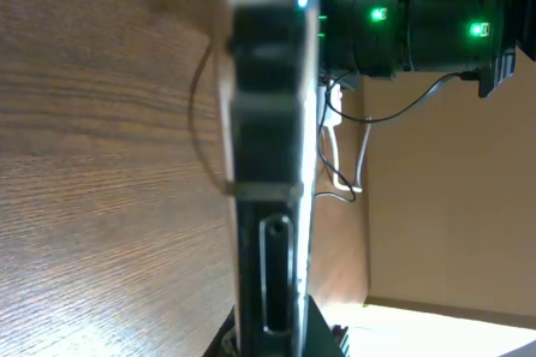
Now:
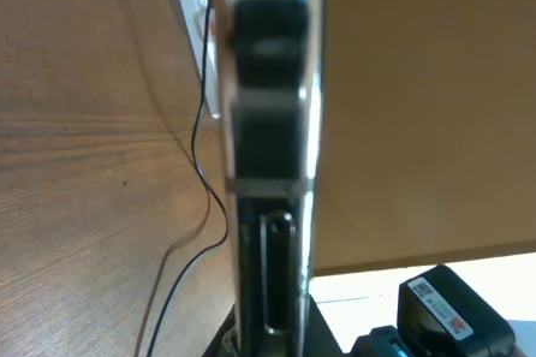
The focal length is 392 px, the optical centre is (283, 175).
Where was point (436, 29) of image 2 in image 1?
out of view
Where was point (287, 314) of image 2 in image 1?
on the gripper
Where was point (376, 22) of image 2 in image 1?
hidden
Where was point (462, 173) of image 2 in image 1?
out of view
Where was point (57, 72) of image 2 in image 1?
[208, 55]
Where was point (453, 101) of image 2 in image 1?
out of view
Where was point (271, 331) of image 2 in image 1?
on the gripper
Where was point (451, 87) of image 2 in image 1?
out of view
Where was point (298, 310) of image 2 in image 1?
on the gripper
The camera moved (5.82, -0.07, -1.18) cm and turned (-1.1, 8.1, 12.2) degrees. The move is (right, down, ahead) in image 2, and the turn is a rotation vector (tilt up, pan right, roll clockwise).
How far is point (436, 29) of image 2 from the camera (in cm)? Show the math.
Match in image 1: out of view, so can't triangulate
Depth by eye ~ 84.5 cm
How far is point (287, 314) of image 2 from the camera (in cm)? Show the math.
Match in image 1: it moves with the camera, so can't triangulate
Depth by eye ~ 5.8 cm
